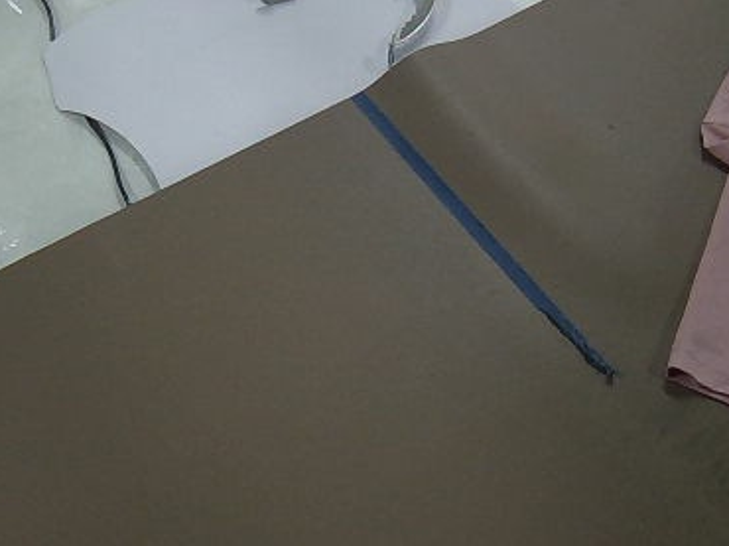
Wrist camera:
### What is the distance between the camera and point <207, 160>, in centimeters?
Approximately 71.2 centimeters.

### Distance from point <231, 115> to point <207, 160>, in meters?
Approximately 0.051 meters.

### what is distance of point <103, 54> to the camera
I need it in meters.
Approximately 0.778 meters.

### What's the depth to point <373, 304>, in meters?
Approximately 0.527 meters.

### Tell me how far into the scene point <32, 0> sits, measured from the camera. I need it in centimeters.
Approximately 81.6 centimeters.

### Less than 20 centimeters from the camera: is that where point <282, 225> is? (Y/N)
N.

